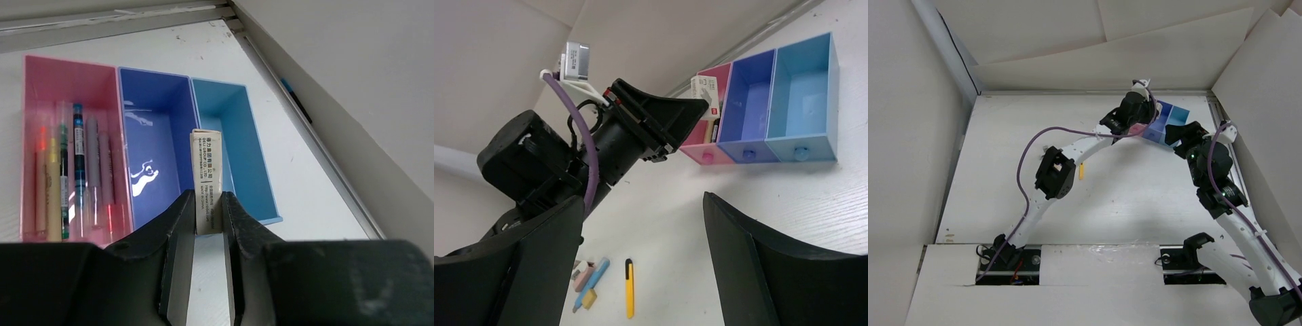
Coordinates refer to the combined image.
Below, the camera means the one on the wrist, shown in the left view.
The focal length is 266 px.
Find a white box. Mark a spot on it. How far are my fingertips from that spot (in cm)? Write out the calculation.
Where the fingertips would meet: at (208, 195), depth: about 14.9 cm
White box: at (207, 170), depth: about 13.9 cm
Forward = object depth - fingertip depth = 13.9 - 14.9 = -1.0 cm
Right of the fingertips: about 0.0 cm
Down from the fingertips: about -1.5 cm
Total distance = sqrt(forward^2 + right^2 + down^2) = sqrt((-1.0)^2 + 0.0^2 + (-1.5)^2) = 1.8 cm
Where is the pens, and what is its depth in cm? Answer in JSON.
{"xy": [78, 170], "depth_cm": 25.6}
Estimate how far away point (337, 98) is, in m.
0.431
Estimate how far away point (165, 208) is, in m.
0.293
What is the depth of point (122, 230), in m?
0.244
